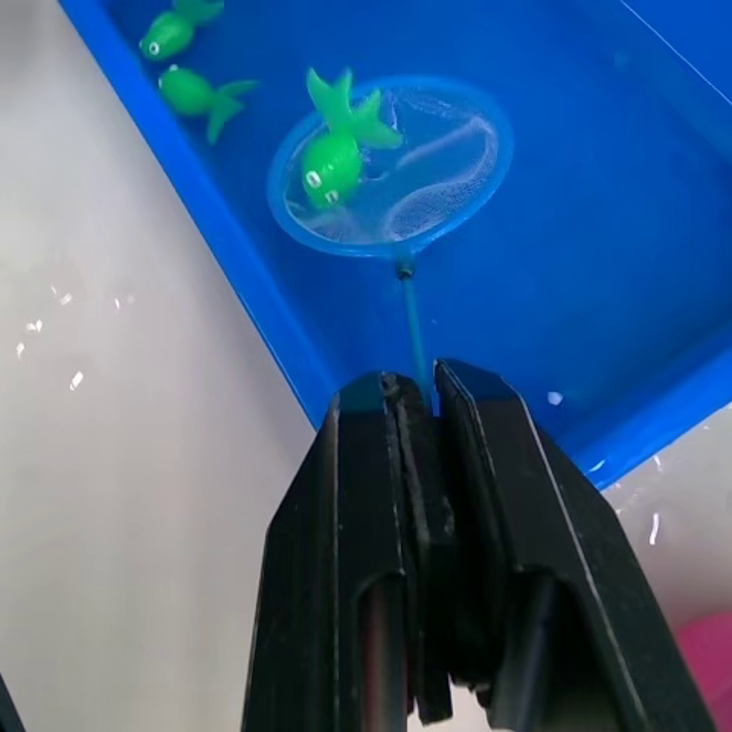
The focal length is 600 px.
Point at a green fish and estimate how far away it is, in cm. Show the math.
Pixel: (331, 159)
Opposite edges: (317, 137), (401, 142)
Span in pixels = √((401 − 317)² + (142 − 137)²) = 84 px
Actual span ≈ 2.6 cm
Depth = focal length × actual span / span in pixels = 600 × 2.6 / 84 = 18.6 cm
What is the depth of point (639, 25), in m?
0.21
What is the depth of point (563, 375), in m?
0.19
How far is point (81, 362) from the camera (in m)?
0.24
